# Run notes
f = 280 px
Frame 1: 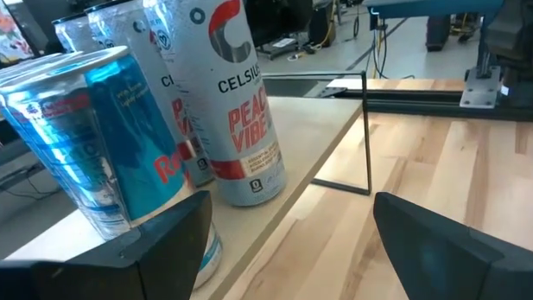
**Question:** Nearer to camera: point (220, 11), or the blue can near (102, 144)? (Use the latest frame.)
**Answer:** Checking point (220, 11) against the blue can near (102, 144), the one with less depth is the blue can near (102, 144).

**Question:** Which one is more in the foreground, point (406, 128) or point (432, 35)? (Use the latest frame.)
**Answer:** Weighing point (406, 128) against point (432, 35) for camera distance, the nearer is point (406, 128).

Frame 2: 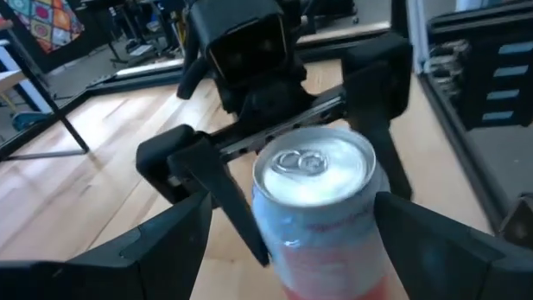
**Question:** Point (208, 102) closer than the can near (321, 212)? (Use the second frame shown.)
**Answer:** No.

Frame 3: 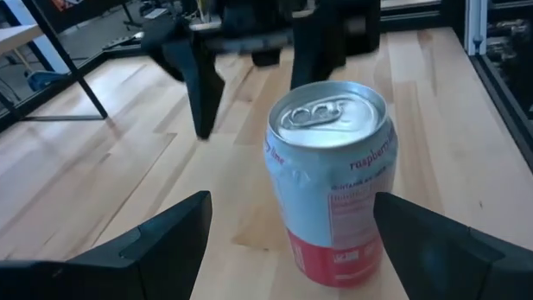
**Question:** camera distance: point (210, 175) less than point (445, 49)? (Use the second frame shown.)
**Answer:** Yes.

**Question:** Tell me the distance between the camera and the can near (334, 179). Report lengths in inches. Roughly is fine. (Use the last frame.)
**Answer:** The camera is separated from the can near (334, 179) by 5 inches.

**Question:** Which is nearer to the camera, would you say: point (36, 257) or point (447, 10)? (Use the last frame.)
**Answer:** Looking at point (36, 257) and point (447, 10), what sits nearer the lens is point (36, 257).

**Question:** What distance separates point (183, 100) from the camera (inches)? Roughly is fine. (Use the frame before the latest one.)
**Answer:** Point (183, 100) lies at roughly 22 inches from the camera.

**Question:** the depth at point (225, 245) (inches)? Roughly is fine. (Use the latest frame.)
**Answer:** The estimated depth of point (225, 245) from the camera is 9 inches.

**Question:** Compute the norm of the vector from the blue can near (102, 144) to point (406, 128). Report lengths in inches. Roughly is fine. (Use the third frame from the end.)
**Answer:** Going straight from the blue can near (102, 144) to point (406, 128) covers 20 inches.

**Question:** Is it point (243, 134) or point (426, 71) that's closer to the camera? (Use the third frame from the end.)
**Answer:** Of point (243, 134) and point (426, 71), nearest the camera position is point (243, 134).

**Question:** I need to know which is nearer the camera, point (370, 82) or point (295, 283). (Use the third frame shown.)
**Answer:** Between point (370, 82) and point (295, 283), the lens is nearest to point (295, 283).

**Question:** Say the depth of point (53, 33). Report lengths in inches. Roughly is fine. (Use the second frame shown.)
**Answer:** Seen from the camera, point (53, 33) lies at a depth of 186 inches.

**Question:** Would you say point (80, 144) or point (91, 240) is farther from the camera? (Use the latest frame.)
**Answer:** Between point (80, 144) and point (91, 240), the more distant from the lens is point (80, 144).

